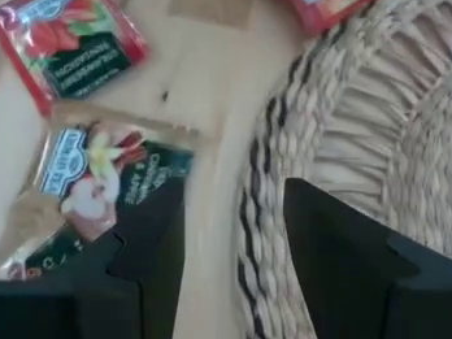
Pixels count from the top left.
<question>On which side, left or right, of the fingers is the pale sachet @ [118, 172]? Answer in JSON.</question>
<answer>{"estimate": "left"}</answer>
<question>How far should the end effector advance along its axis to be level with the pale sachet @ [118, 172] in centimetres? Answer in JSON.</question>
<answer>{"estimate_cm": 8.3}</answer>
